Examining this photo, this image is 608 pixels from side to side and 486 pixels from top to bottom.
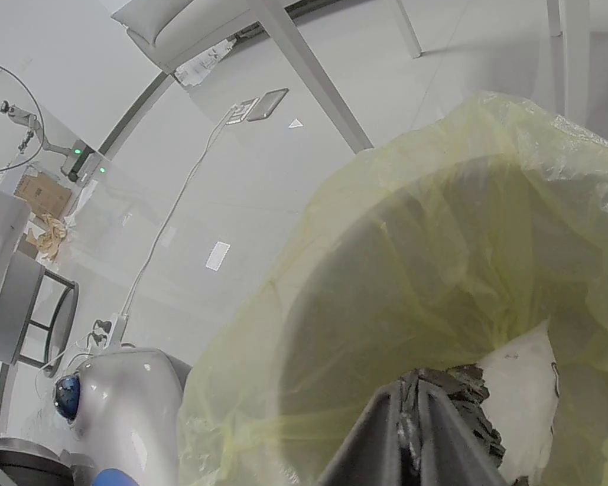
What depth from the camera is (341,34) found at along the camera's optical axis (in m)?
0.99

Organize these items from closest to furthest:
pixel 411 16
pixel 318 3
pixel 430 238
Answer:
pixel 430 238
pixel 411 16
pixel 318 3

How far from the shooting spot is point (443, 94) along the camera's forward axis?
51.8 centimetres

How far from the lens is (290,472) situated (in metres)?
0.12

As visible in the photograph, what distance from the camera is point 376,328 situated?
185 millimetres

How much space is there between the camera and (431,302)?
192mm

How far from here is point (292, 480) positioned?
0.392 feet

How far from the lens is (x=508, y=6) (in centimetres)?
54.2

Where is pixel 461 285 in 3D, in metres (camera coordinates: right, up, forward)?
(0.103, -0.030, 0.185)

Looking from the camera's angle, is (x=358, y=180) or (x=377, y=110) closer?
(x=358, y=180)

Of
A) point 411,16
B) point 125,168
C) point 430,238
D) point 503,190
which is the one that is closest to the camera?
point 503,190

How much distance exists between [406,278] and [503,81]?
0.51 metres

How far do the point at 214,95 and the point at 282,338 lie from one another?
158.1 cm

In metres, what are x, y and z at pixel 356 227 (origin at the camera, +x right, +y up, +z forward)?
(0.028, 0.008, 0.165)

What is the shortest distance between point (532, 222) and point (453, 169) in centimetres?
5.4

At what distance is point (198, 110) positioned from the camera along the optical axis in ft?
4.98

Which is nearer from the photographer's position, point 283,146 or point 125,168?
point 283,146

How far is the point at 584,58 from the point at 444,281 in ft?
0.92

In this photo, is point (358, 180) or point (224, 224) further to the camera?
point (224, 224)

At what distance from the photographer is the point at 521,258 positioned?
0.516 feet

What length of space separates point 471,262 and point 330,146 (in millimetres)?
529

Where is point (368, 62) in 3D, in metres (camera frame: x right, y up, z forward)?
(0.152, 0.500, 0.758)

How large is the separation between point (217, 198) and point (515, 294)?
795 millimetres
